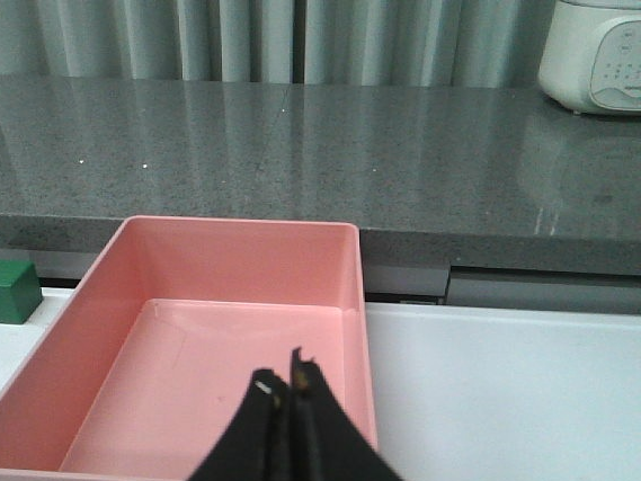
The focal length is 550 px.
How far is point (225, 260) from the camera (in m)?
0.586
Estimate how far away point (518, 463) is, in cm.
43.8
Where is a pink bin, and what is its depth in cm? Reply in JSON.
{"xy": [128, 389], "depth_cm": 49.8}
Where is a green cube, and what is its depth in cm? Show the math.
Pixel: (6, 293)
Endpoints: (3, 323), (6, 261)
Apparent size = sqrt((6 - 3)^2 + (323 - 261)^2) = 62 px
Physical size: about 6.6 cm
Depth = focal length * physical size / apparent size = 550 * 6.6 / 62 = 58.5 cm
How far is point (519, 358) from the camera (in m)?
0.544
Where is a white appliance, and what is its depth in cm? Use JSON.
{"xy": [589, 72], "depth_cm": 86.1}
